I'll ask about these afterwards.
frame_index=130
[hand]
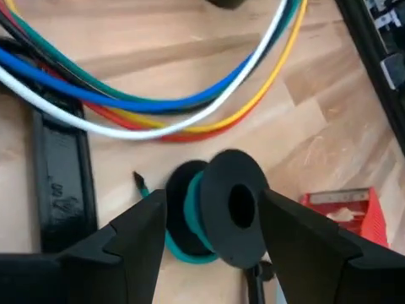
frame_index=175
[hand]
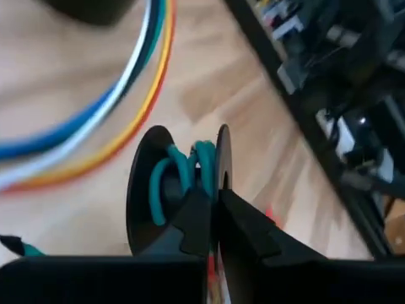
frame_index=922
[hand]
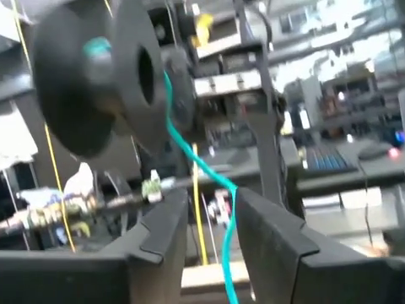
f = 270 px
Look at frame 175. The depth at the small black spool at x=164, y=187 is 0.11 m.
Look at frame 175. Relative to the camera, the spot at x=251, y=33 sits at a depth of 0.50 m.
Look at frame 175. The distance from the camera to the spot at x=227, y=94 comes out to 0.36 m.
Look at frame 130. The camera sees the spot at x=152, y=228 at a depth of 0.08 m.
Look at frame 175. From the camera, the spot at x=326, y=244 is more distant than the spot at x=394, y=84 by 0.09 m.
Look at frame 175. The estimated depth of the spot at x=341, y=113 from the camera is 0.51 m.
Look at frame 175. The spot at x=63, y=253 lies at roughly 0.15 m from the camera.
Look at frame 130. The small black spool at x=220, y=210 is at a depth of 0.15 m.
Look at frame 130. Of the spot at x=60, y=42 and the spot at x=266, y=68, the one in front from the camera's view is the spot at x=60, y=42.
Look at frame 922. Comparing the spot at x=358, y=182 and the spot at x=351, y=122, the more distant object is the spot at x=351, y=122.
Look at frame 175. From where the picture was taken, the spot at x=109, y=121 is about 0.20 m away.
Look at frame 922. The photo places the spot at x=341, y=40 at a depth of 3.44 m.
